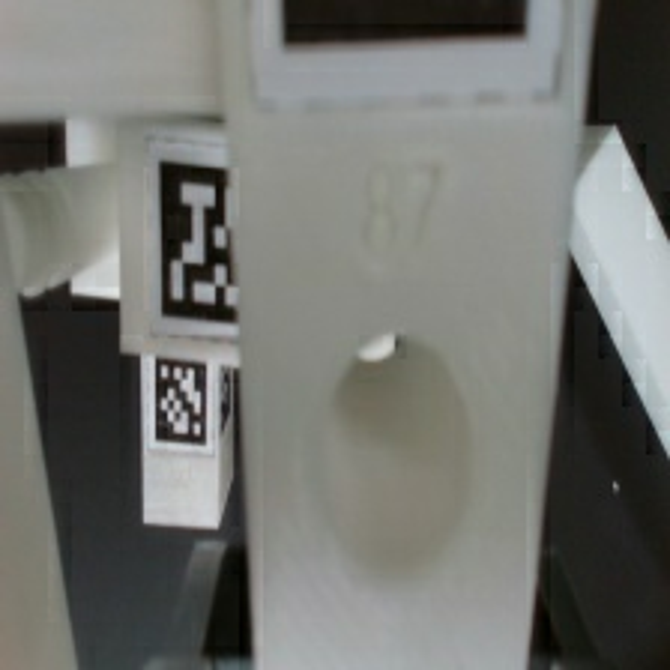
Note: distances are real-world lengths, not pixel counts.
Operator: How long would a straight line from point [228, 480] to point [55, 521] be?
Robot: 9.0 centimeters.
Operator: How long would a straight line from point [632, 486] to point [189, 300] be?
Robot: 20.1 centimeters.
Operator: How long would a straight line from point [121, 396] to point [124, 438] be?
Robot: 1.2 centimeters.
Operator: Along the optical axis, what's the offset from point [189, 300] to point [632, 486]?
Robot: 10.2 centimeters.
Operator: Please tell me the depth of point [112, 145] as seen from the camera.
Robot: 13.7 centimeters.
